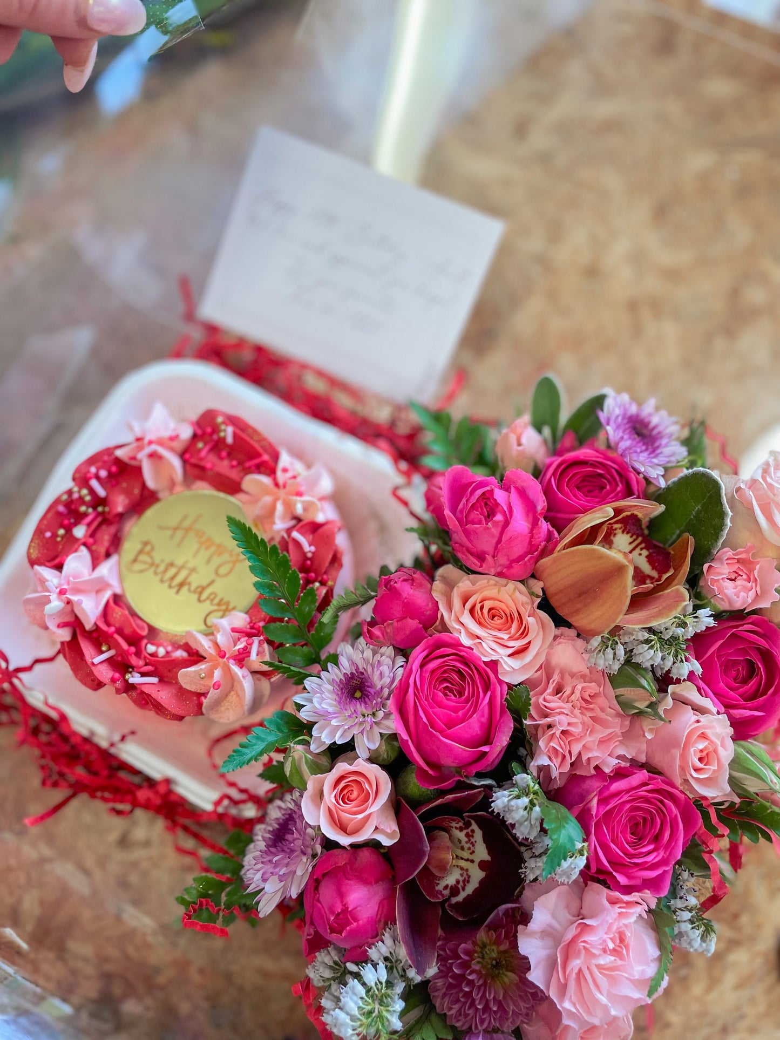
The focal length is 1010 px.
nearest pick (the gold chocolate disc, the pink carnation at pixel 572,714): the pink carnation
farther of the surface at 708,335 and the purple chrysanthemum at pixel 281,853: the surface at 708,335
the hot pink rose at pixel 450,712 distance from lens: 31.0 cm
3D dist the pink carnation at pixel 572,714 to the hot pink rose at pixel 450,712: 4.0 cm
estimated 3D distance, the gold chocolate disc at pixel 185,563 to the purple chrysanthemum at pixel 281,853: 12.5 cm
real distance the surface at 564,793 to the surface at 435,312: 29.1 cm
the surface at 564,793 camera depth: 32.8 cm
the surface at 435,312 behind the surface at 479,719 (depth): 23.0 cm
